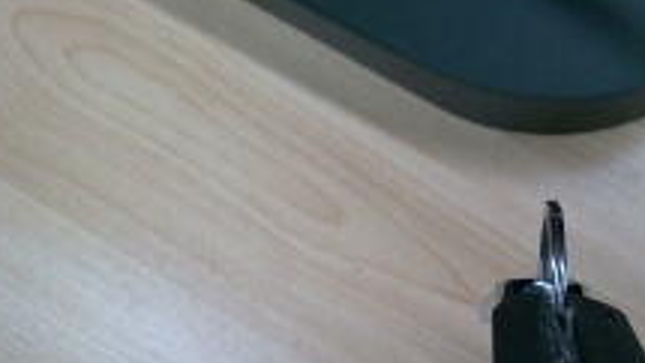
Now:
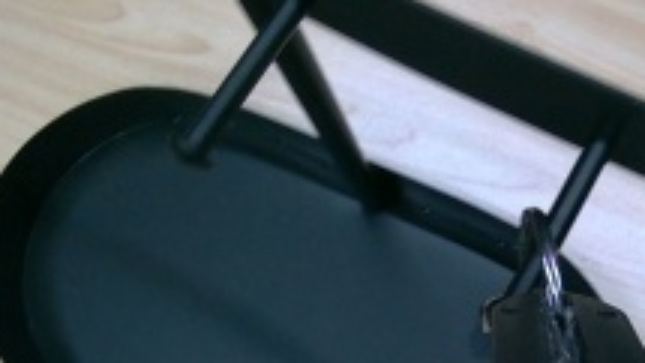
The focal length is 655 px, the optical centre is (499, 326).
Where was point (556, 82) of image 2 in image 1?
moved
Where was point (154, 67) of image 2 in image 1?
out of view
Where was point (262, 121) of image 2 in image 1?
out of view
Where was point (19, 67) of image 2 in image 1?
out of view
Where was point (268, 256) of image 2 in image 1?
out of view
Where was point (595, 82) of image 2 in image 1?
moved
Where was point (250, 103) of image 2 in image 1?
out of view
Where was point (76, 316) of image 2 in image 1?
out of view
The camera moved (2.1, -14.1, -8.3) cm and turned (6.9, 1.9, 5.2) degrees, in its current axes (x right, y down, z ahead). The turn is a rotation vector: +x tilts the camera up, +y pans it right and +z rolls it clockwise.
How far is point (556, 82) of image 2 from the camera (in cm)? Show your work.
In image 1: it moved, so can't triangulate
Depth by eye ≈ 11.1 cm
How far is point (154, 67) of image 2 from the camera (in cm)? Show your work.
In image 1: out of view, so can't triangulate
Depth by eye ≈ 32.8 cm
